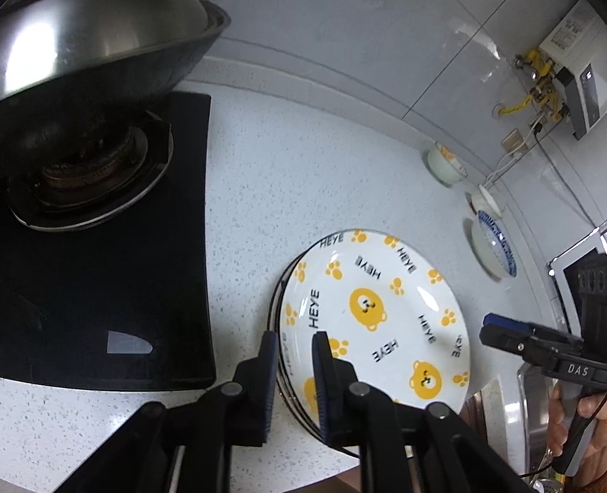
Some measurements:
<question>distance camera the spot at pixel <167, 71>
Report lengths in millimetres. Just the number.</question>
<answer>129</answer>
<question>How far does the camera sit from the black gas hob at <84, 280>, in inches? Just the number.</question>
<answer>6.0</answer>
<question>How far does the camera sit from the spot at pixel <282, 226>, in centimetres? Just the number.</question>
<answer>27.9</answer>
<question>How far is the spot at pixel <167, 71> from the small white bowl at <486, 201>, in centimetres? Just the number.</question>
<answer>73.8</answer>
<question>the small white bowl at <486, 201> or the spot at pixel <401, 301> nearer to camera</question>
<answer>spot at pixel <401, 301></answer>
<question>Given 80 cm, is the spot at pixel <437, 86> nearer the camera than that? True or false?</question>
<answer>True</answer>
